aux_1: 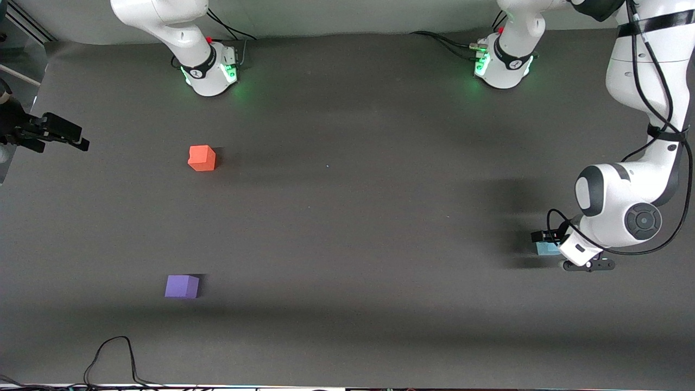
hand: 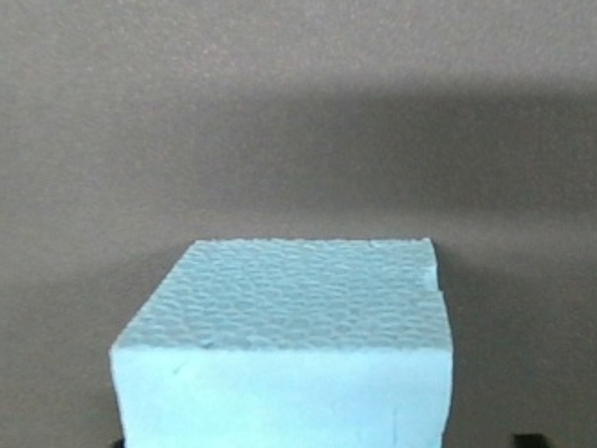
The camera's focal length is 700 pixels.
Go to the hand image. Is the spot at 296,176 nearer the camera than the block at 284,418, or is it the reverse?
The block at 284,418.

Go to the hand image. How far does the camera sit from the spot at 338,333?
Roughly 11.8 cm.

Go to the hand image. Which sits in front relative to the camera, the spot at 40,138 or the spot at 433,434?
The spot at 433,434.

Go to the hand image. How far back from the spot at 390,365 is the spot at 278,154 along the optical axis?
Roughly 5.3 cm.

